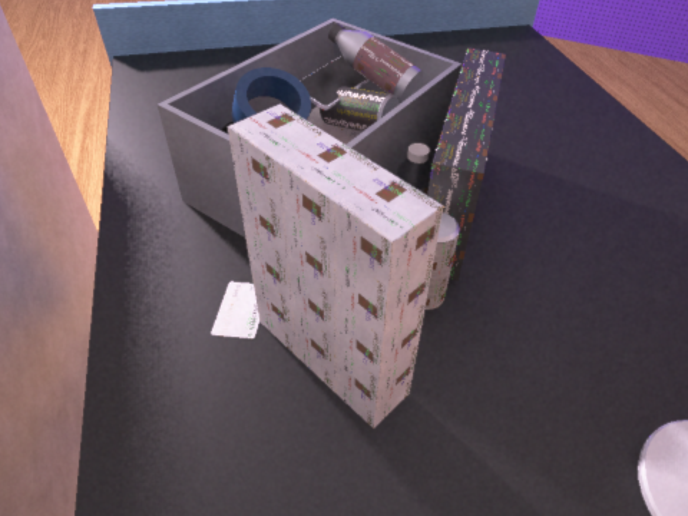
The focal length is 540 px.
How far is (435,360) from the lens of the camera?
2.150 ft

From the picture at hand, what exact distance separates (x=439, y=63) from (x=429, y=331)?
443 mm

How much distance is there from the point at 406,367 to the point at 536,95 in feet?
2.58

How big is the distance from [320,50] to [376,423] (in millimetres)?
650

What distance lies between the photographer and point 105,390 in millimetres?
631

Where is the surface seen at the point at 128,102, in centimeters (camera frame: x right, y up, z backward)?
(-41.0, 29.8, -104.5)

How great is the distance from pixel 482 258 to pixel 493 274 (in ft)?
0.11

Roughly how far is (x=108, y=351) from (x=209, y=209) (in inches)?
9.78

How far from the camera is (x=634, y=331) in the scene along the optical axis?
0.68 m

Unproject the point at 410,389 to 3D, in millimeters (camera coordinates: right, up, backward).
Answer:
(79, -153, -629)

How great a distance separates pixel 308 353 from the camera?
0.62 metres

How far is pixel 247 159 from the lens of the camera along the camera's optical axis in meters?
0.49

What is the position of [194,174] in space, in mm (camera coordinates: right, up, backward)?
(-213, 120, -779)

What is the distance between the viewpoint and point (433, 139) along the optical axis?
0.88 m

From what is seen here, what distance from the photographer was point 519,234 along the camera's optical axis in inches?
31.79

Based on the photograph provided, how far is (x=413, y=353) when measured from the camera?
55.6cm

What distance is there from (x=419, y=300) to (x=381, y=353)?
5.9 centimetres

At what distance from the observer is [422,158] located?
74.1cm
